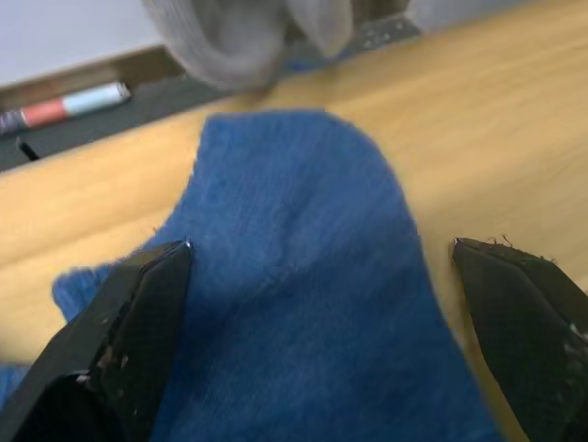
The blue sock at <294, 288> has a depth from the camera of 96 mm.
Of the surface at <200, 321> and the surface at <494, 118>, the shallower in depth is the surface at <200, 321>.
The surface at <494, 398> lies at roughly 87 mm from the camera.
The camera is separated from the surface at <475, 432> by 82 mm.
